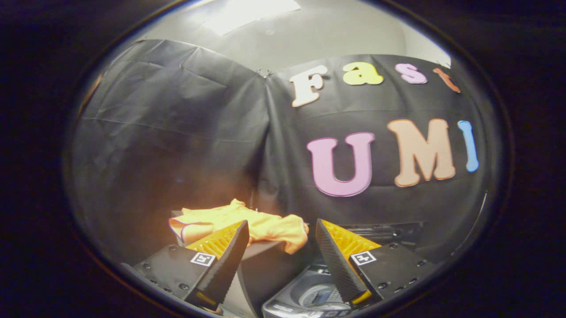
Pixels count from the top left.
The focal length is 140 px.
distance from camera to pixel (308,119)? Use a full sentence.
Pixel (308,119) appears at a camera distance of 69.7 centimeters.
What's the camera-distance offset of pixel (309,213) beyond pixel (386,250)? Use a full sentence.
Along the optical axis, pixel (309,213) is offset behind pixel (386,250) by 60.4 centimeters.
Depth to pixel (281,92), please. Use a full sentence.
The depth of pixel (281,92) is 82.3 centimeters.
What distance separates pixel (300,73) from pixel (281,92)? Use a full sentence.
Between pixel (300,73) and pixel (281,92), the distance is 20.9 centimeters.
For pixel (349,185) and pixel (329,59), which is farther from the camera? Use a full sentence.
Of pixel (349,185) and pixel (329,59), the one with the larger depth is pixel (329,59).
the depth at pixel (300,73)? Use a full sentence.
From the viewpoint of this photo, pixel (300,73) is 77.0 centimeters away.
